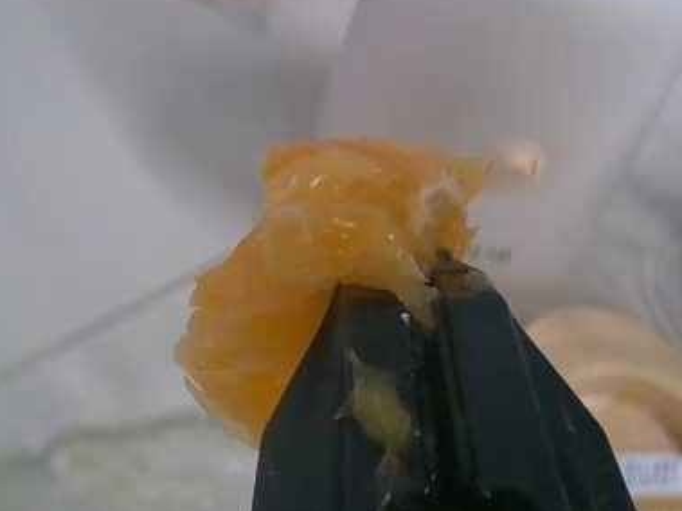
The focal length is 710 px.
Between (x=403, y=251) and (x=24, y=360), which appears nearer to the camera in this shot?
(x=403, y=251)

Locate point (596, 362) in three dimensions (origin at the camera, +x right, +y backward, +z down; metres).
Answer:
(0.097, -0.273, 0.041)

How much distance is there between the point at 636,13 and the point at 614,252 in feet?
0.488

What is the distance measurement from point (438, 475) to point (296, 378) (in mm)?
17

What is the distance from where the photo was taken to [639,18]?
205 mm

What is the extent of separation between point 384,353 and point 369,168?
26 mm

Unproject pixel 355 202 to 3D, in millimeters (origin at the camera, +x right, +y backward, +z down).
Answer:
(2, -83, -6)

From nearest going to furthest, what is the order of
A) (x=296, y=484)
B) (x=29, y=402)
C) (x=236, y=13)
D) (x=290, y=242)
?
1. (x=296, y=484)
2. (x=290, y=242)
3. (x=29, y=402)
4. (x=236, y=13)

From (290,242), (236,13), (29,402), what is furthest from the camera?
(236,13)

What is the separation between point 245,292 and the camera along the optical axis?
8.4 centimetres

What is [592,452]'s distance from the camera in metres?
0.064

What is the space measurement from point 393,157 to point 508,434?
39 mm

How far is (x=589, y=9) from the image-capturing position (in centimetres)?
20.2

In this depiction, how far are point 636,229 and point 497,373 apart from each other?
301 millimetres

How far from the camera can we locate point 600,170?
0.839ft

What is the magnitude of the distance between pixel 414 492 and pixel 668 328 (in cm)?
28.1

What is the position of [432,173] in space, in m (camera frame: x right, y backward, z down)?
(0.011, -0.087, -0.010)

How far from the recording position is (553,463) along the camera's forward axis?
2.41 inches

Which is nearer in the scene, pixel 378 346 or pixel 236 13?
pixel 378 346

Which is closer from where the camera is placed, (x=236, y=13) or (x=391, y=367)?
(x=391, y=367)

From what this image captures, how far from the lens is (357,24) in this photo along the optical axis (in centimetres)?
25.3

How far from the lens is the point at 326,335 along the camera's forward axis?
7.5 cm

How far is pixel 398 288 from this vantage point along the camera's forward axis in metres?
0.081
